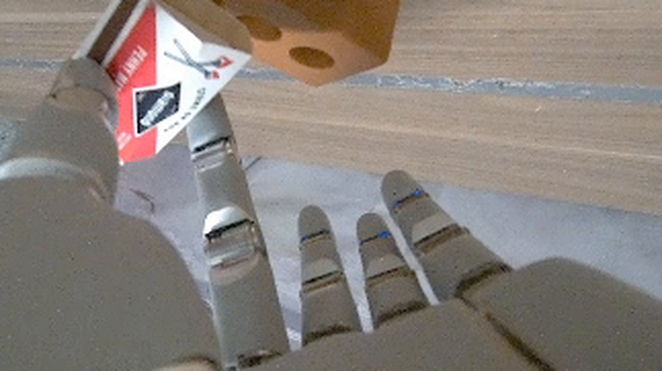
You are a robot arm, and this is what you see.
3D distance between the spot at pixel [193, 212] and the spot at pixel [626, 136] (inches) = 19.7
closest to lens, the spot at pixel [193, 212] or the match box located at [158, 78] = match box located at [158, 78]
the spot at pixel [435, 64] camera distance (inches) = 11.0
